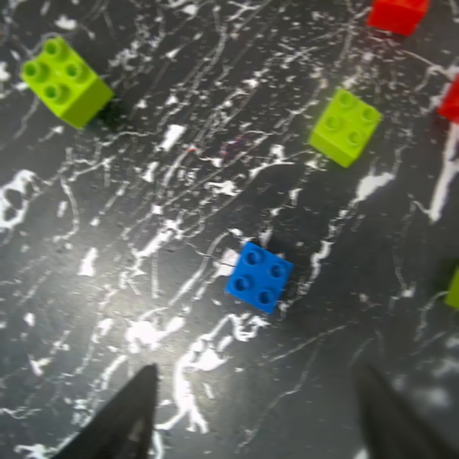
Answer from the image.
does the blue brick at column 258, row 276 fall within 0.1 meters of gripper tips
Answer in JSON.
{"estimate": true}

